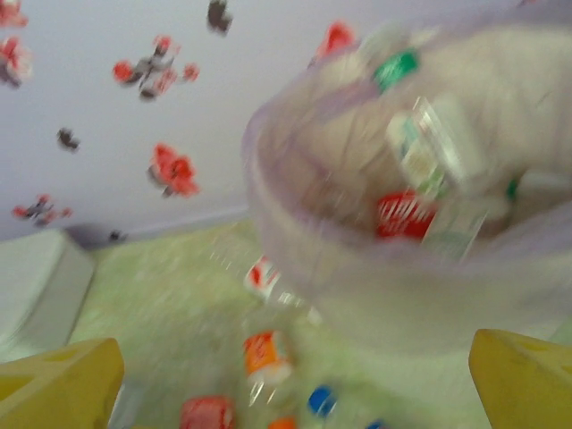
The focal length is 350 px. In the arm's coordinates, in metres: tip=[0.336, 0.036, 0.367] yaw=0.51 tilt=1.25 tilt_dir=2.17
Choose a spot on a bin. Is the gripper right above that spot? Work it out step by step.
Bin: at (375, 304)
Going straight down, the gripper lands: below the picture
Error right in the picture ≈ 0.024 m
Error up in the picture ≈ 0.054 m
Picture right, in the arm's axes = (cos(yaw), sin(yaw)) = (cos(0.51), sin(0.51)) = (0.873, 0.488)
Picture up, in the arm's axes = (-sin(yaw), cos(yaw)) = (-0.488, 0.873)
Move = error right × picture right + error up × picture up = 0.024 × (0.873, 0.488) + 0.054 × (-0.488, 0.873) = (-0.005, 0.059) m
New position = tip + move = (0.336, 0.036) + (-0.005, 0.059) = (0.331, 0.095) m
Length of the move = √((-0.005)² + 0.059²) = 0.059 m
Lined up (within 0.02 m)? 0.059 ≥ 0.02, so no
